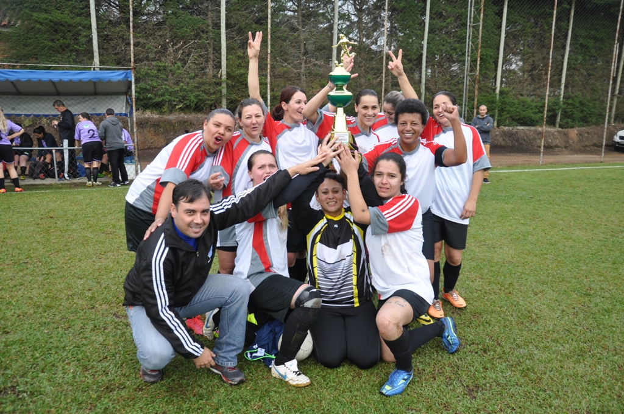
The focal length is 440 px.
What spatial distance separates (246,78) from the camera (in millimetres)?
13102

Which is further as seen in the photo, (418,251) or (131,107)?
(131,107)

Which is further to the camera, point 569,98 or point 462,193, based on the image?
point 569,98

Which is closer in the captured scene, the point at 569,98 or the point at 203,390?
the point at 203,390

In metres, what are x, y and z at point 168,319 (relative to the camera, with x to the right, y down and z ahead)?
(-0.82, 0.64, 2.48)

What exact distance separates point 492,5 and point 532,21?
7.03 feet

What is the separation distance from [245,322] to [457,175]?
215cm

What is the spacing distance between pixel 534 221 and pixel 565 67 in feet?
50.4

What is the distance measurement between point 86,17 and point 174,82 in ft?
9.33

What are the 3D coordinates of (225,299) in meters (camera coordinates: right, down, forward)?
(-0.54, 0.58, 2.73)

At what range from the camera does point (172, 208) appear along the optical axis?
2570 mm

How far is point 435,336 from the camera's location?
3061mm

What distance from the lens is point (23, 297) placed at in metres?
3.75

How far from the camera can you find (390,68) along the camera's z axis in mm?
3795

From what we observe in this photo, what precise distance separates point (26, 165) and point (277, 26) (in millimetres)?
7808

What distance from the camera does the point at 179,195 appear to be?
2.54 meters

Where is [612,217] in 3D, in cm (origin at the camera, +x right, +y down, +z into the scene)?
(483, 16, 701)

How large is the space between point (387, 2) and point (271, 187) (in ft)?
35.8

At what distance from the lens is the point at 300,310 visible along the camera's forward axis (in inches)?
107

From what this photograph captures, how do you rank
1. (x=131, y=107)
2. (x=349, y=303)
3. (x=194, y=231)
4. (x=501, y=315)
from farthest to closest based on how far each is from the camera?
(x=131, y=107) > (x=501, y=315) > (x=349, y=303) > (x=194, y=231)

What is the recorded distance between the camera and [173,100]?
41.6 ft

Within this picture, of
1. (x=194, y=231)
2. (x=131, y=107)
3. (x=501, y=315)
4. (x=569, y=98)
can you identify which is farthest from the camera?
(x=569, y=98)

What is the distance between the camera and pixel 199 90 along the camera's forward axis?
12.7 meters
